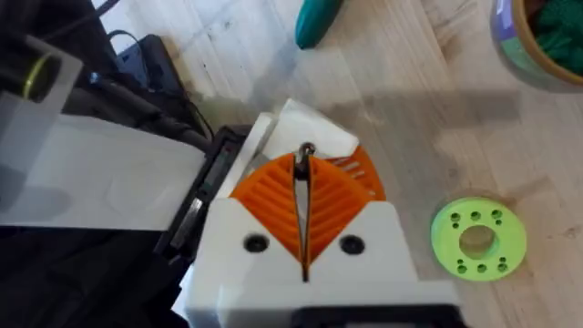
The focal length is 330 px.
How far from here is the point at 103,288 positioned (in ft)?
3.351

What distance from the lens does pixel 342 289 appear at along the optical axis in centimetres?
9.7

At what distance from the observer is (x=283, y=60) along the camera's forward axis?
38.8 cm

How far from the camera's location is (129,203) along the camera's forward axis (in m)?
0.189

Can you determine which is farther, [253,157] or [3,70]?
[253,157]

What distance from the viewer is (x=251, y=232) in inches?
4.72

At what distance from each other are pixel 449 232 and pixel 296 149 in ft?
0.751

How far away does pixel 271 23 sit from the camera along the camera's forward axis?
0.385 metres

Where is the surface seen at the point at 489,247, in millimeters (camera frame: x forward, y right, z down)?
(356, 208, 94)

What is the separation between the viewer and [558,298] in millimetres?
351

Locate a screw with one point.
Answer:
[304,151]

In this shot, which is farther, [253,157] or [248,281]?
[253,157]

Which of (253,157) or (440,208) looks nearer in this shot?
(253,157)

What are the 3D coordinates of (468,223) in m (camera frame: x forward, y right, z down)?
(0.345, 0.180, 0.067)

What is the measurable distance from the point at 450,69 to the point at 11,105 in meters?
0.353

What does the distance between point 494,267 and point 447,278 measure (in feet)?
0.171

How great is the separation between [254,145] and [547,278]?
1.156 feet

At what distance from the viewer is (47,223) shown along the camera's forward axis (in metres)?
0.161
